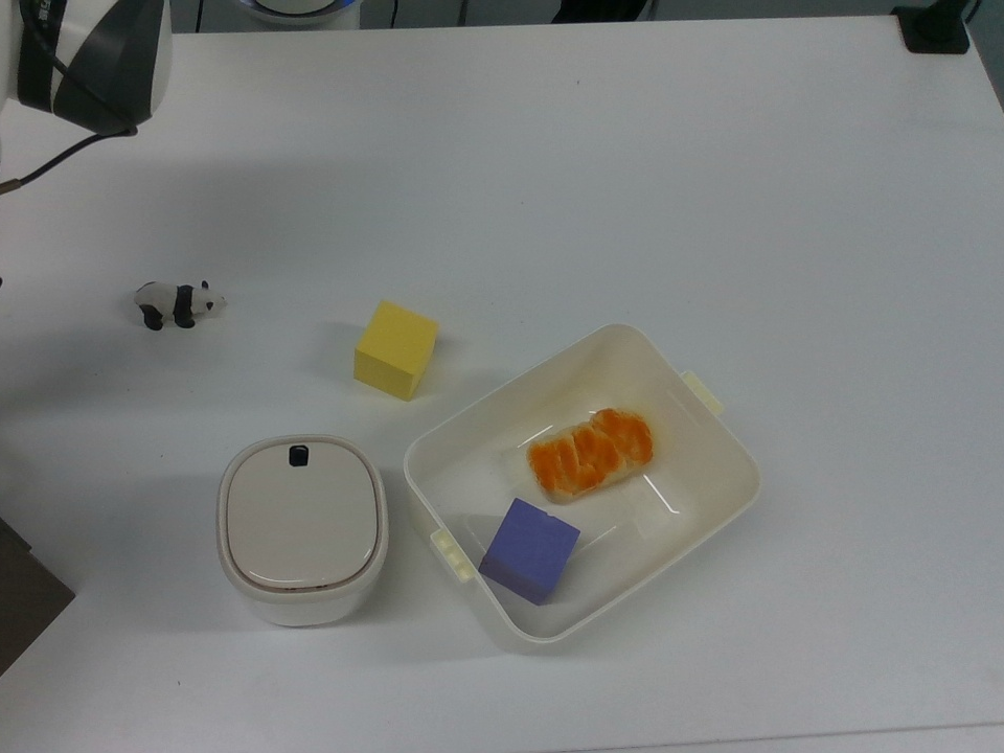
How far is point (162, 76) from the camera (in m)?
0.624
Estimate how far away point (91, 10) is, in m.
0.591
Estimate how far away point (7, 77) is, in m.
0.555
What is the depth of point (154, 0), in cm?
60.9
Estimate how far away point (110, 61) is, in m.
0.596
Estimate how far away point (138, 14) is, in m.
0.600
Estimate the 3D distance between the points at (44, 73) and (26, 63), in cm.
1.2
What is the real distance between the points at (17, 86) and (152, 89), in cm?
8.6
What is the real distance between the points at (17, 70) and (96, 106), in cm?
5.3
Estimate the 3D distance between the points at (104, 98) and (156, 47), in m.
0.048
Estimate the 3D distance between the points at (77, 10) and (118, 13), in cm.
2.5
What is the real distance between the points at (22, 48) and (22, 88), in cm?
3.0
